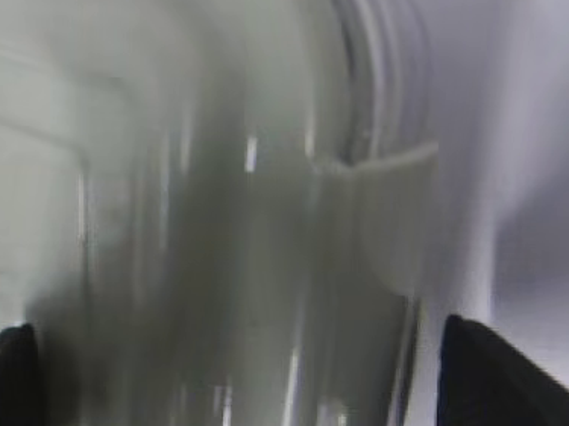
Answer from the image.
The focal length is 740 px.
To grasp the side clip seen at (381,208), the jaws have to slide right.
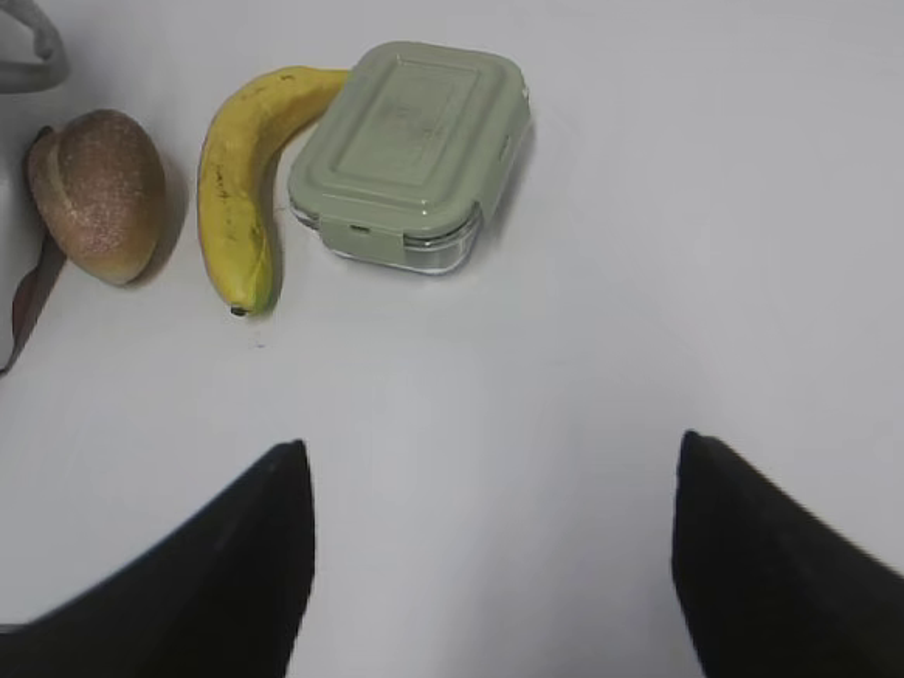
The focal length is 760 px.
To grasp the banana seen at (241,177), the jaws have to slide left.
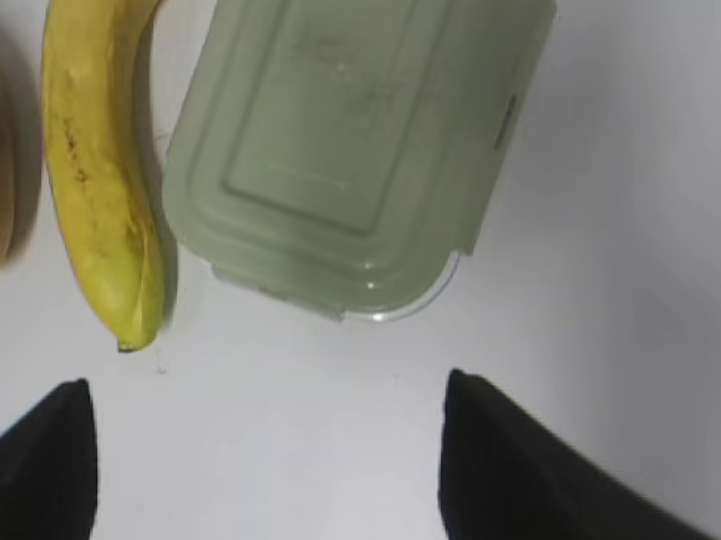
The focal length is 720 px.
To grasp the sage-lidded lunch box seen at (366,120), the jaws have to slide right.
